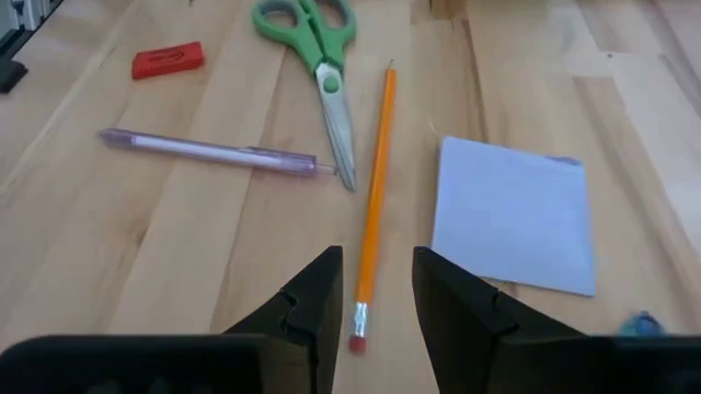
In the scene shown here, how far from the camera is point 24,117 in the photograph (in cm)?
22.7

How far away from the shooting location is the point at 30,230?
18.4 centimetres

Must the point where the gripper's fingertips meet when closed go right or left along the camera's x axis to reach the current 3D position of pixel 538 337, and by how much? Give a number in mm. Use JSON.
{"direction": "right", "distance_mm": 20}

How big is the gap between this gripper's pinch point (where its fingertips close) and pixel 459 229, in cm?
8.4

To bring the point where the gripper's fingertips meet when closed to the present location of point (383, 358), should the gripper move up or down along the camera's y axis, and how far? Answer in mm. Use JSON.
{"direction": "down", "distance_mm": 49}

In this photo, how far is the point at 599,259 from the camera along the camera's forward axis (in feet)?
0.572

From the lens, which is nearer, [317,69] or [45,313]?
[45,313]

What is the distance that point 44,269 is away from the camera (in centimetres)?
17.2

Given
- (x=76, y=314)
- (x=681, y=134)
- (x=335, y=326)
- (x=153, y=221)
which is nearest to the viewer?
(x=335, y=326)

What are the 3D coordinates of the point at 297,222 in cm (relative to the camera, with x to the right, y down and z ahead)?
(-2.6, 1.2, 18.6)

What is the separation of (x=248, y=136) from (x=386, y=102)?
0.090 metres

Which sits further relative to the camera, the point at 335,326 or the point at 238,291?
the point at 238,291

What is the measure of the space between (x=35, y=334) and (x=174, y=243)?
0.067m

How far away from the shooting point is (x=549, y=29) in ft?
0.906

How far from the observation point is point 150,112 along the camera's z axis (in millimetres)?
230

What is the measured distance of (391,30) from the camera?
0.276 metres

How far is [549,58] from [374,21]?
13.5 cm

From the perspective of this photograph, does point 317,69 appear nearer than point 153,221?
No

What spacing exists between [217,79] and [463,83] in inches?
6.72

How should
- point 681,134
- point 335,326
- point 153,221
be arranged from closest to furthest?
point 335,326 < point 153,221 < point 681,134

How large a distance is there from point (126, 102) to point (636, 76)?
0.351 meters

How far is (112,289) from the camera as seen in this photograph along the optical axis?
6.58 inches

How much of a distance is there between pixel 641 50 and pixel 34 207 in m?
0.411

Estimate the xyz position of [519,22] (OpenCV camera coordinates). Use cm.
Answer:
(13.7, -14.2, 28.1)

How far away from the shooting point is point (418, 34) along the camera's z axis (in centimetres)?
27.3

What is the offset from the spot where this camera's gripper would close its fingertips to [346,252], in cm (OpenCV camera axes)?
(-1.1, 0.7, 6.8)

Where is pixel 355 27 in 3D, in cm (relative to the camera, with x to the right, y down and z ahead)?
(0.6, -13.2, 27.0)
